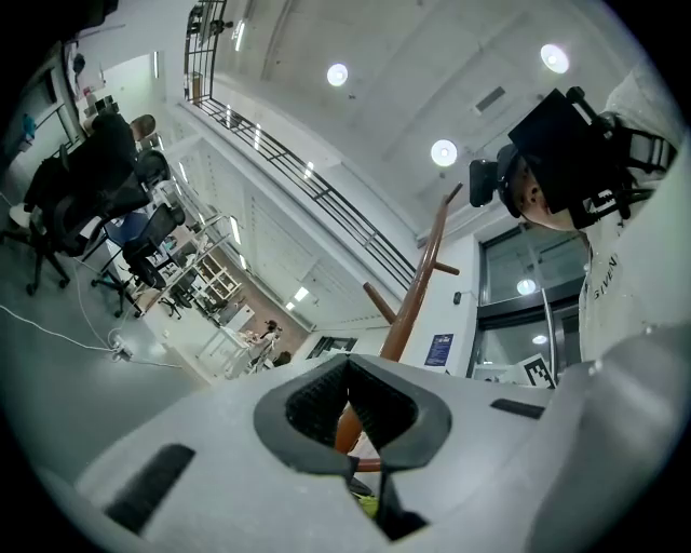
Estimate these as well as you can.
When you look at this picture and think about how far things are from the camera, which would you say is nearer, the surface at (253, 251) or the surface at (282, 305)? surface at (253, 251)
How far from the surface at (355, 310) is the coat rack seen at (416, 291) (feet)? 12.3
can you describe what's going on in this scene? it's a wide fisheye view of a bright indoor workspace with a high white ceiling, round lights and a railed upper level. a brown pole with pegs stands in front of the gripper, and a person with black gear near their face is close by on the right. on the left there are office chairs, someone in dark clothes, and cables on the floor.
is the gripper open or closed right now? at least partly open
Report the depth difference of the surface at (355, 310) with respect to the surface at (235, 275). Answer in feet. -7.3
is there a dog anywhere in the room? no, none in sight
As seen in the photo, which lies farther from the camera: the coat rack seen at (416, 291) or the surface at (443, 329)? surface at (443, 329)
